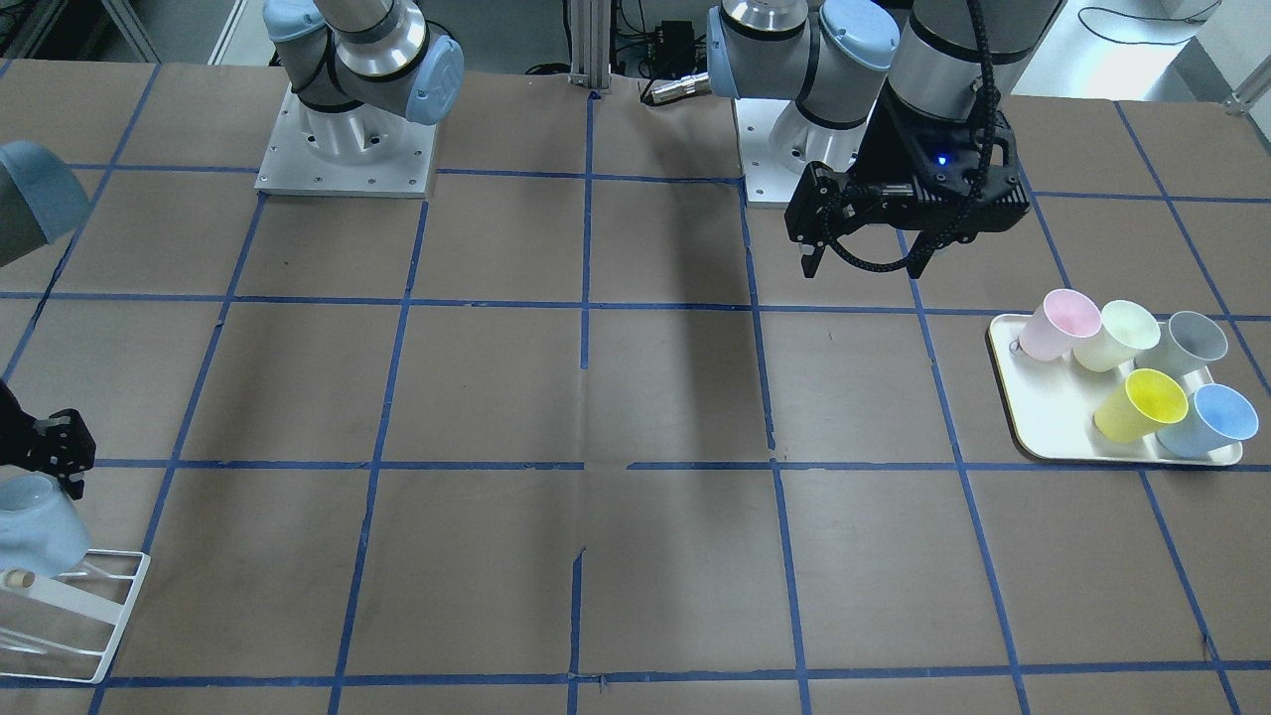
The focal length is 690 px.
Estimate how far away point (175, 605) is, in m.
0.75
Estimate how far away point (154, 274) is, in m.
0.96
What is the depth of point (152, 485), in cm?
81.4
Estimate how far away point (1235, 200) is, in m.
1.14
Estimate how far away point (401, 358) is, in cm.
91.4
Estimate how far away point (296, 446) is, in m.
0.85
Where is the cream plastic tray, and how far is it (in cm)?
(1051, 403), 92.4 cm
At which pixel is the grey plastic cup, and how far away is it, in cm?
(1189, 340), 91.8 cm
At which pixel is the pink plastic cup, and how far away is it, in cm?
(1062, 317), 94.2 cm
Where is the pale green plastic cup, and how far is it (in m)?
(1128, 329), 0.931 m
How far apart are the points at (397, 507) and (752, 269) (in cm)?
58.3
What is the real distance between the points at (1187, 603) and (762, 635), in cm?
50.2
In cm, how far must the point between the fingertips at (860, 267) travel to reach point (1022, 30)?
23.4
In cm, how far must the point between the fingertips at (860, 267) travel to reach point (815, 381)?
35.6
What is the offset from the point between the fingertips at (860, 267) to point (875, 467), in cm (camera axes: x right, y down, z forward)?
10.6, 21.3, 27.3
